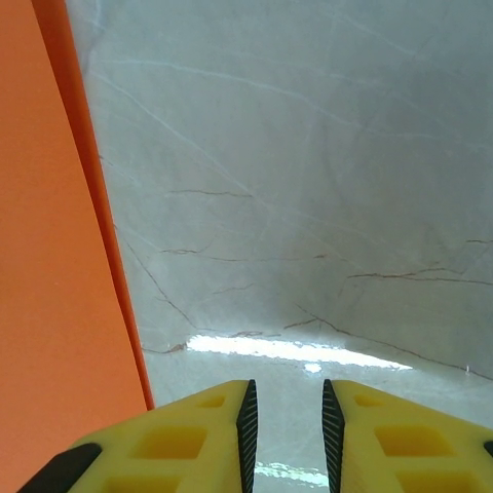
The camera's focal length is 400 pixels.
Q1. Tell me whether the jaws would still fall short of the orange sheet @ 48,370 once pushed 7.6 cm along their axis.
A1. nope

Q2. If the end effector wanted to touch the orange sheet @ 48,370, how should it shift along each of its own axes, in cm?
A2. left: 8.7, then down: 3.2, then forward: 4.3

